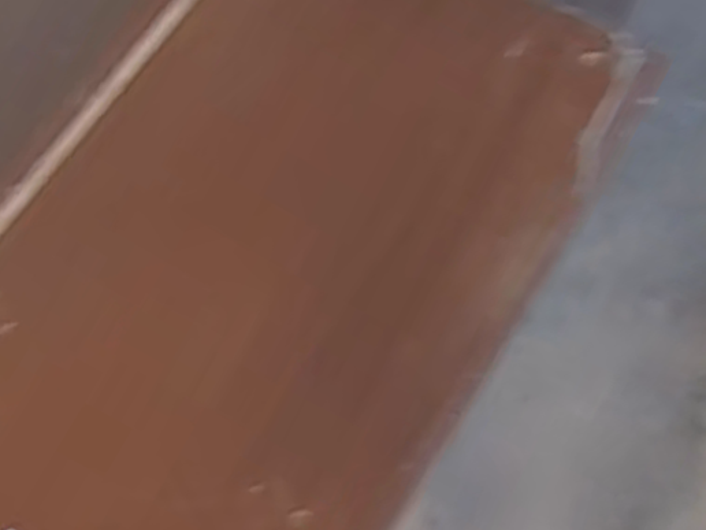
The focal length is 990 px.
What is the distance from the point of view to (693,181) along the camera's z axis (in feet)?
4.841

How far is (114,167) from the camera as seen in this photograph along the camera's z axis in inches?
28.63

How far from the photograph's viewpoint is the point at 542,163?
682 millimetres

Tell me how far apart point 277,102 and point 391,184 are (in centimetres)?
11.1

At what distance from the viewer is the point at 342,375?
638 mm

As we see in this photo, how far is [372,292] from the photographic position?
659 mm

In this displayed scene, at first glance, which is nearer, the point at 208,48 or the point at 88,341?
the point at 88,341

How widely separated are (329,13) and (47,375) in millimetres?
339

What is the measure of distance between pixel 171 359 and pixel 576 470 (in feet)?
2.589

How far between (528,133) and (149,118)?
280mm

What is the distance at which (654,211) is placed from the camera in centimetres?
146.1

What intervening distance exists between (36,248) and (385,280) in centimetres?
25.2

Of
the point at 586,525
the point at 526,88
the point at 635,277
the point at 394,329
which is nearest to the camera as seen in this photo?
the point at 394,329

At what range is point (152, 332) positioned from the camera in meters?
0.677

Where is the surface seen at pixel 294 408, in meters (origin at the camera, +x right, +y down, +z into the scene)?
(-0.037, 0.092, 0.637)

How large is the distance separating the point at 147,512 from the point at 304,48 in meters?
0.356

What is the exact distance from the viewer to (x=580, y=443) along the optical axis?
1.314m

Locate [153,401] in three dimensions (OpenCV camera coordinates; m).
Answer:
(-0.131, 0.090, 0.656)

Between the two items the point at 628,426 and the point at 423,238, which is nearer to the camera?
the point at 423,238

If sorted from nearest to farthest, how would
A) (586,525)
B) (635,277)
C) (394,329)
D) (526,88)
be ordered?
(394,329) < (526,88) < (586,525) < (635,277)

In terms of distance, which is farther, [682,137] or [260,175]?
[682,137]

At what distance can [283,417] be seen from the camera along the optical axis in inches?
25.06

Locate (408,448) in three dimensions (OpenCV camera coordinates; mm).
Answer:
(35, 115, 621)
